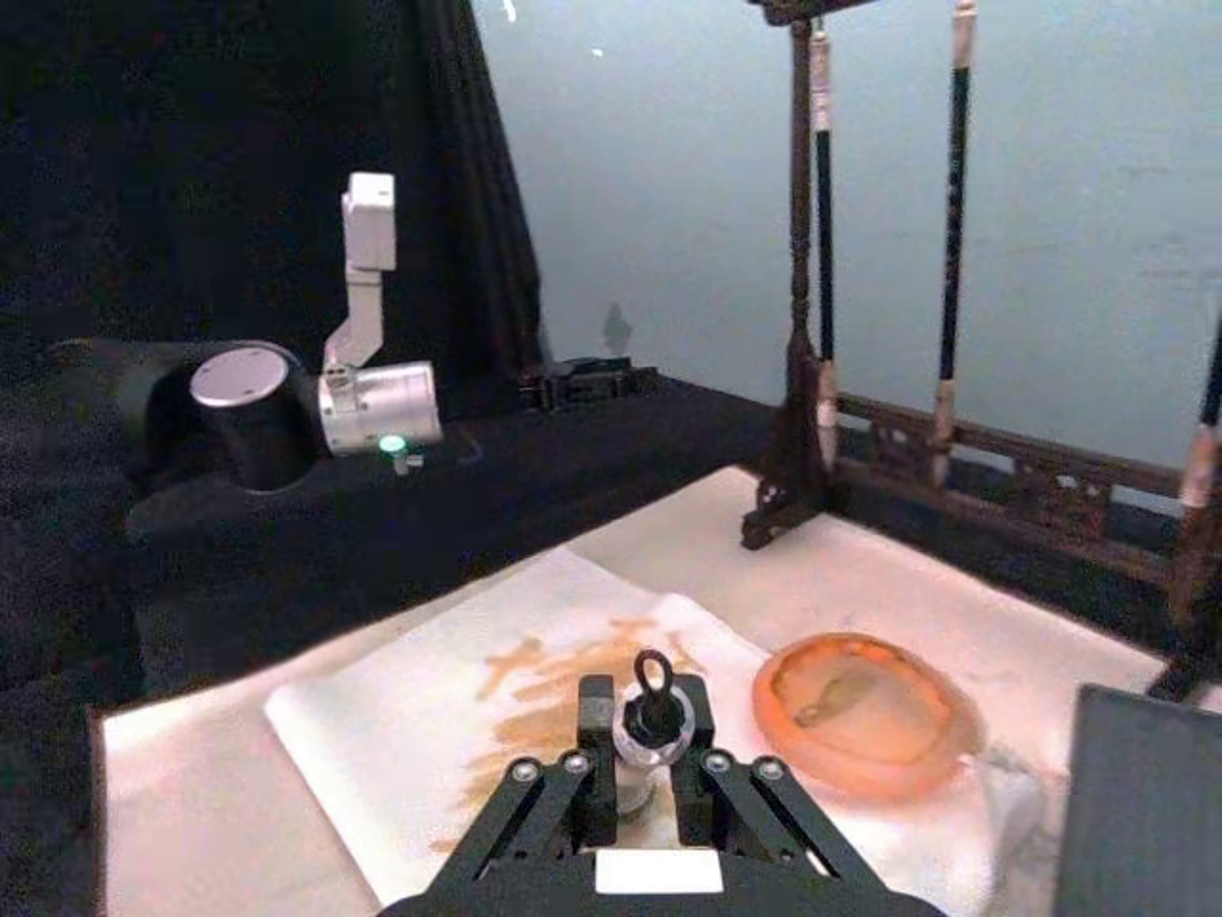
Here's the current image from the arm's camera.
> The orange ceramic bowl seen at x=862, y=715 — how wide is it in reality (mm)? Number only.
102
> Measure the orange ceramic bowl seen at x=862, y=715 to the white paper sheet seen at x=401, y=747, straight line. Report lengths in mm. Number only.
244
